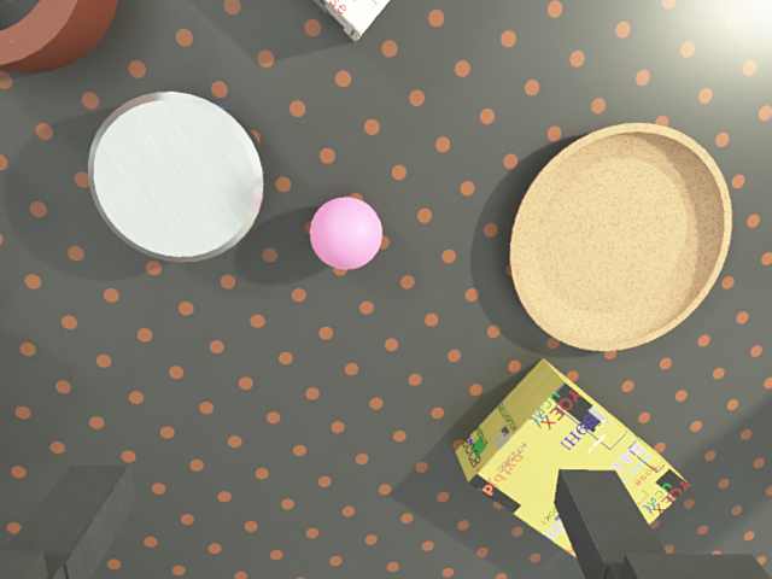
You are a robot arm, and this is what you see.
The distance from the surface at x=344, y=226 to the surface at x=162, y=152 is 9.6 cm.
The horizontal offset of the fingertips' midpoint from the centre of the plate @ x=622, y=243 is 17.9 cm.
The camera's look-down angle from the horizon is 71°.
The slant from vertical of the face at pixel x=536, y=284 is 63°.
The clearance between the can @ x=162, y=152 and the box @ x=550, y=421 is 20.0 cm.
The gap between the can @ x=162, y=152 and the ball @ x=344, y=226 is 2.8 cm.
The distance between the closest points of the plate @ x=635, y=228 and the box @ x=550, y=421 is 1.8 cm.
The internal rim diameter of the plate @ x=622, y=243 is 13.0 cm.
